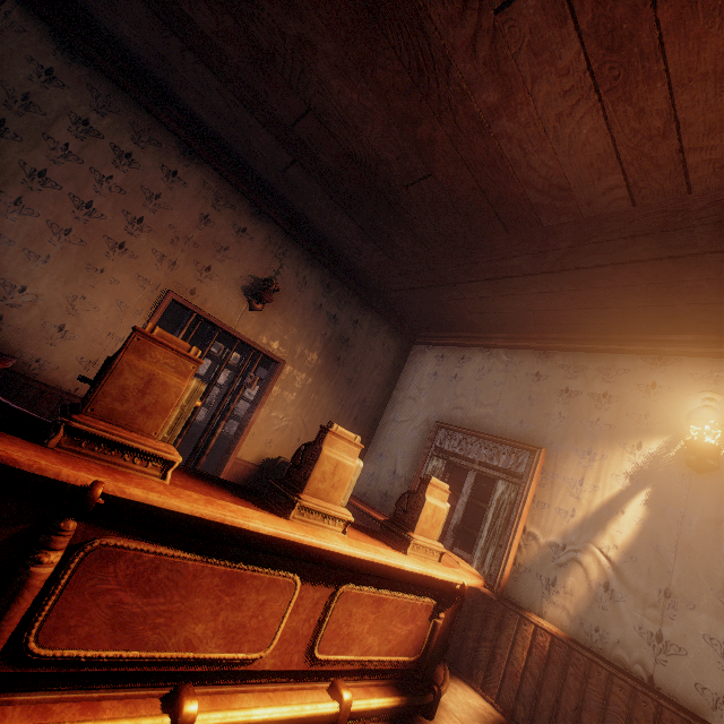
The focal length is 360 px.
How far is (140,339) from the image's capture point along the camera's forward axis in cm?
161

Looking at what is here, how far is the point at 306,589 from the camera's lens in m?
2.02

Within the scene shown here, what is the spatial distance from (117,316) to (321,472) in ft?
9.83

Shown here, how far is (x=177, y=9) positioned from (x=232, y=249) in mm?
2126

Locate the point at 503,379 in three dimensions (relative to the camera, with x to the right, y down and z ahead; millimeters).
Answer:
(1941, 240, 4949)

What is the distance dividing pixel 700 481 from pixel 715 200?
2305 millimetres

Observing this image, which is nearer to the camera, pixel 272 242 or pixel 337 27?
pixel 337 27

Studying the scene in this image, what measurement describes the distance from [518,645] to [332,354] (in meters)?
3.96

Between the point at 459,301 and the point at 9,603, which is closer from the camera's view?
the point at 9,603

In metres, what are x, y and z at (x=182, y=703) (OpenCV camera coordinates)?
(-0.78, 1.48, 1.57)

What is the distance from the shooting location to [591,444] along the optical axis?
385cm

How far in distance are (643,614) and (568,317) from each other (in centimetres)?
289

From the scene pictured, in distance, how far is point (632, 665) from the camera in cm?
288

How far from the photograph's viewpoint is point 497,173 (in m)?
2.93

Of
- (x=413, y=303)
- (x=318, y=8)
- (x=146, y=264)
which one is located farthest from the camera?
(x=413, y=303)

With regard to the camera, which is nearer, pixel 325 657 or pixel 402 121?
pixel 325 657

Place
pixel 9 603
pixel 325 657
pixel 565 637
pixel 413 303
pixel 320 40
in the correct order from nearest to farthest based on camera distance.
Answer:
pixel 9 603
pixel 325 657
pixel 320 40
pixel 565 637
pixel 413 303

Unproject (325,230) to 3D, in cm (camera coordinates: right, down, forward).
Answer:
(-48, -174, 477)

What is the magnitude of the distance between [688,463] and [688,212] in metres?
2.16

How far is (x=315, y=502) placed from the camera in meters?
2.18

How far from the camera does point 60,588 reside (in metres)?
1.33

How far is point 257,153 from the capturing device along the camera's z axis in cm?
397

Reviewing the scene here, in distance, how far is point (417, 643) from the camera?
2.63 m
